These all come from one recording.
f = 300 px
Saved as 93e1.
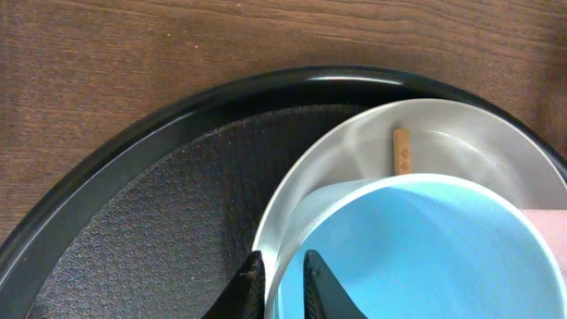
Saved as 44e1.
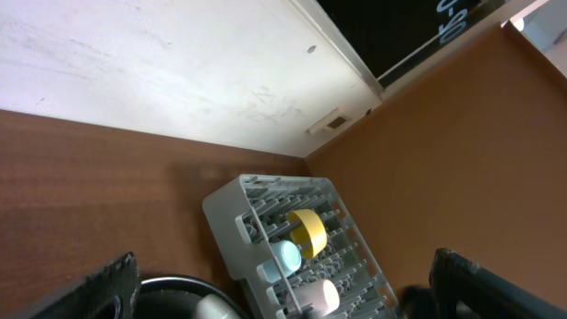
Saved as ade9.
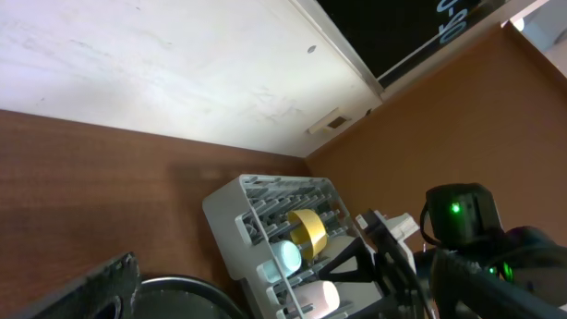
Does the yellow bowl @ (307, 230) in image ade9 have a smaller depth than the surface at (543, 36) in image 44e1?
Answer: yes
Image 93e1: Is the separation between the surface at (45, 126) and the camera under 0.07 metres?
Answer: no
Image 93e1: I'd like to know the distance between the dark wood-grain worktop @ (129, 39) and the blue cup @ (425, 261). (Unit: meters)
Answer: 0.172 metres
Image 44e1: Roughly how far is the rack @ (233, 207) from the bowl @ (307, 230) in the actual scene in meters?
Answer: 0.185 metres
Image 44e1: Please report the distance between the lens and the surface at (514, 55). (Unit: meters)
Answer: 0.882 metres
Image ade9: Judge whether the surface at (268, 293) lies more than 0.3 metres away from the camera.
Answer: yes
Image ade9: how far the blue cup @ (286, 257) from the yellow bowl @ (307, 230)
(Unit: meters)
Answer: 0.126 metres
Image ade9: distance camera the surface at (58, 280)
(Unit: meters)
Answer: 0.345 metres
